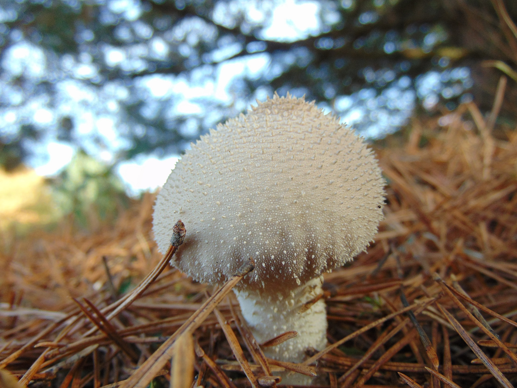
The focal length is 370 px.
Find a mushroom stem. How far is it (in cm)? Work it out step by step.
Pixel: (286, 317)
Endpoints: (234, 291), (324, 336)
Size in pixels = √((324 - 234)² + (336 - 291)²) = 101 px
True size ≈ 2.5 cm
Distance from the camera = focal length × true size / size in pixels = 370 × 2.5 / 101 = 9.2 cm
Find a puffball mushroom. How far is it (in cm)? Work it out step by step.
Pixel: (274, 213)
Endpoints: (265, 352), (283, 98)
Size in pixels = √((283 - 265)² + (352 - 98)²) = 255 px
True size ≈ 5.3 cm
Distance from the camera = focal length × true size / size in pixels = 370 × 5.3 / 255 = 7.7 cm
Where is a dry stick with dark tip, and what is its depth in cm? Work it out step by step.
Pixel: (148, 279)
Endpoints: (87, 336), (184, 226)
Size in pixels = √((184 - 87)² + (336 - 226)²) = 147 px
True size ≈ 3.3 cm
Distance from the camera = focal length × true size / size in pixels = 370 × 3.3 / 147 = 8.3 cm
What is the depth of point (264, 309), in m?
0.09
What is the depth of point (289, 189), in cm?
7.2
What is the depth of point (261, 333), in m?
0.09
